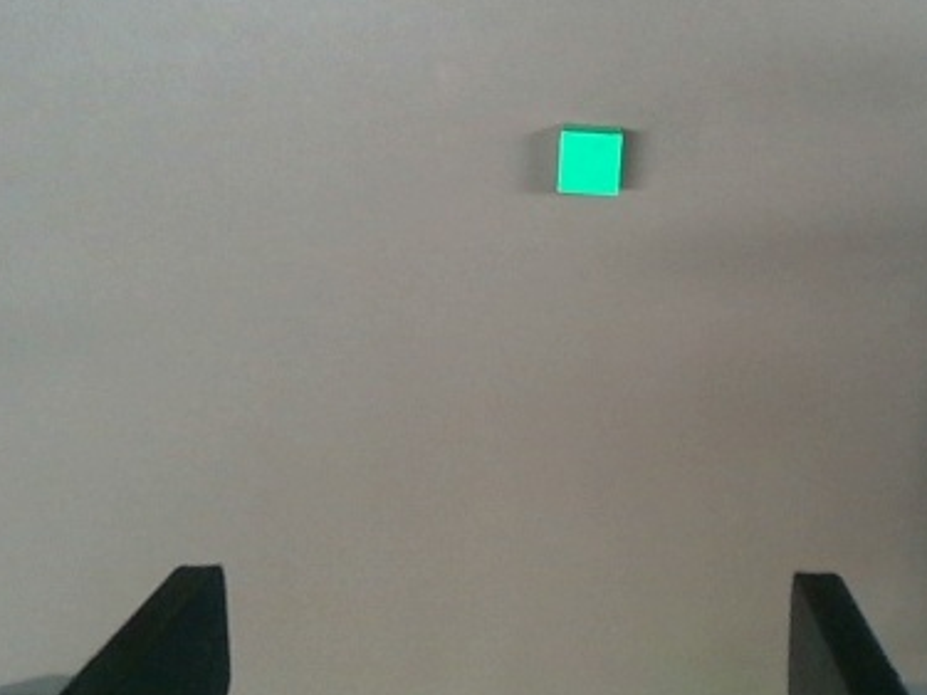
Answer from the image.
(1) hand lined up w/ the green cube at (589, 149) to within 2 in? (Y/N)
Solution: N.
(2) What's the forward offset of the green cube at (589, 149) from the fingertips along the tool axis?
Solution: 390 mm ahead.
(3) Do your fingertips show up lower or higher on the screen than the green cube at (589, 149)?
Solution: In the 2D image, the fingertips appear lower than the green cube at (589, 149).
